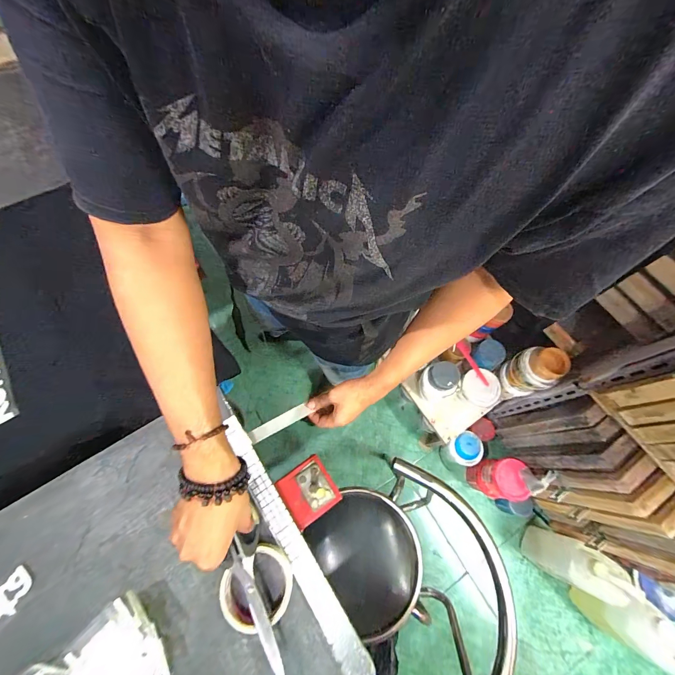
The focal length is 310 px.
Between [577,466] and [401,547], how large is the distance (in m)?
0.553

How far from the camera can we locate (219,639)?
0.399 metres

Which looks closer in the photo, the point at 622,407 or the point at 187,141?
the point at 187,141

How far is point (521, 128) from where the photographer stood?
146 mm

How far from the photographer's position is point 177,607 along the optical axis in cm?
41.4

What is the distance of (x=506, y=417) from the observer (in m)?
1.295

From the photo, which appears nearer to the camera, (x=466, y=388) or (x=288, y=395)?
(x=466, y=388)

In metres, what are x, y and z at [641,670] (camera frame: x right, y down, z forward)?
(1.061, 1.163, 1.095)

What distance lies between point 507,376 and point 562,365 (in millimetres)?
169

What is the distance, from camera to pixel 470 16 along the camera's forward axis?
0.390ft

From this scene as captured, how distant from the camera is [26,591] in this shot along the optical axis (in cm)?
41.1

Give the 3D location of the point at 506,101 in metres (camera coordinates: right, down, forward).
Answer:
(0.075, -0.104, 0.139)

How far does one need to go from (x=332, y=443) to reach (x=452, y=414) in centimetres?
50.4

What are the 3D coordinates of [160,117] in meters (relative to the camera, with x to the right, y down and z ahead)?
(-0.111, -0.138, 0.197)

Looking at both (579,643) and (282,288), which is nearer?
(282,288)

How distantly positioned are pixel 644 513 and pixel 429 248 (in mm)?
1018

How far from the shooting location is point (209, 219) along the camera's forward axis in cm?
29.2

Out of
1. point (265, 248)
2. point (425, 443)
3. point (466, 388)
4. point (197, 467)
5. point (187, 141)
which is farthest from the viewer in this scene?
point (425, 443)

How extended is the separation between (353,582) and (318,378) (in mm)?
808

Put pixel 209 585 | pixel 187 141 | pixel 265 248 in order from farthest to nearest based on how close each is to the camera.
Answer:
pixel 209 585 → pixel 265 248 → pixel 187 141

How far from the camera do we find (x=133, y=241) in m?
0.288

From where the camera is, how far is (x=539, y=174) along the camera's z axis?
16.1 centimetres
